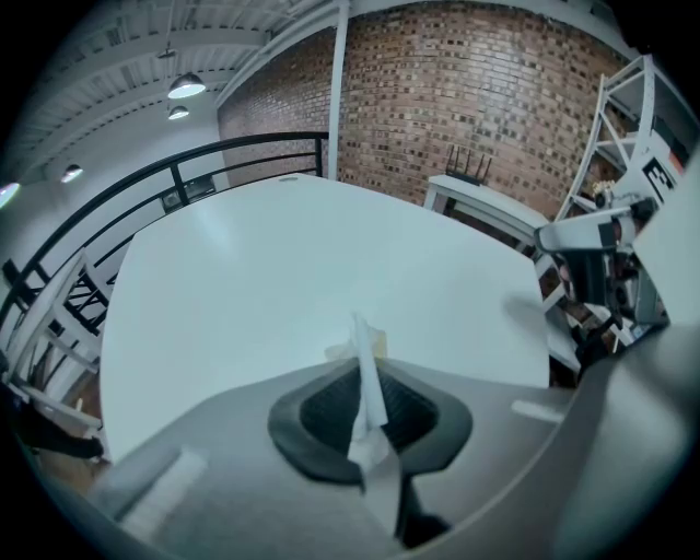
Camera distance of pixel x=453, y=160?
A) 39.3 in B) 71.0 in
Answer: A
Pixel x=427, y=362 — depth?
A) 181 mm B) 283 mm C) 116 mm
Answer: C
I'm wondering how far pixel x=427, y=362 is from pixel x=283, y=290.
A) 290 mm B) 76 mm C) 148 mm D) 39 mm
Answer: C
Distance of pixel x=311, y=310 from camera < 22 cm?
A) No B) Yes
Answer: B
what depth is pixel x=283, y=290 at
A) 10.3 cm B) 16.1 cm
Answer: B
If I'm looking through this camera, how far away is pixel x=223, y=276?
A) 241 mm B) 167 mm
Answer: B
